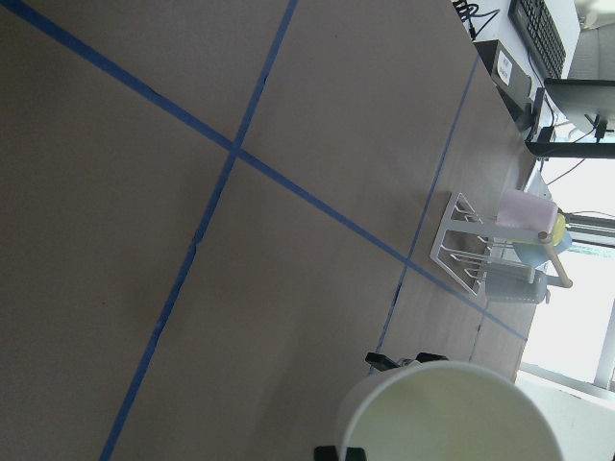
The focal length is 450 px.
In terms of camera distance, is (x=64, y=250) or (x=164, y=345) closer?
(x=64, y=250)

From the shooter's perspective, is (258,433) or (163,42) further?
(258,433)

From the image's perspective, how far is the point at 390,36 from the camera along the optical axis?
0.600 metres

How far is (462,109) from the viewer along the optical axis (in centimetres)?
78.7

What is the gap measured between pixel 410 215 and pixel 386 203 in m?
0.077

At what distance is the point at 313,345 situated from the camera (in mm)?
591

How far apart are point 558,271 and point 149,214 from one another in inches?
27.67

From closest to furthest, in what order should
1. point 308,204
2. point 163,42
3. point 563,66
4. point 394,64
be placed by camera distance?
point 163,42 < point 308,204 < point 394,64 < point 563,66

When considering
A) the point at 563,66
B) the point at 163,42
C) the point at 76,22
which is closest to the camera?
the point at 76,22

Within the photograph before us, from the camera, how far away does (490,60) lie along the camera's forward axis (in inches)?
36.87

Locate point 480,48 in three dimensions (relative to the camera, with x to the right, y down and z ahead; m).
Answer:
(0.369, -0.394, 0.952)

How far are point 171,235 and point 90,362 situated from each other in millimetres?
126

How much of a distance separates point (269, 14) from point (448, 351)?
733 mm

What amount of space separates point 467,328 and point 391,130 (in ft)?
1.756

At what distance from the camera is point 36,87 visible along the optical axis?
31.5 cm

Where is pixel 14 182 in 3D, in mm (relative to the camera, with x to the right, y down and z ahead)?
(-207, -36, 315)

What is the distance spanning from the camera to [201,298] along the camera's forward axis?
17.62 inches

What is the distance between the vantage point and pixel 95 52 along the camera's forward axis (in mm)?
339

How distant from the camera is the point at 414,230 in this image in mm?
733

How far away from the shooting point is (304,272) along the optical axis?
553 millimetres

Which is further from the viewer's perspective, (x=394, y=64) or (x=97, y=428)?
(x=394, y=64)

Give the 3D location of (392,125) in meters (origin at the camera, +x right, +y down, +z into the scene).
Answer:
(0.121, -0.154, 0.638)

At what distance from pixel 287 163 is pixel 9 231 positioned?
0.908 ft
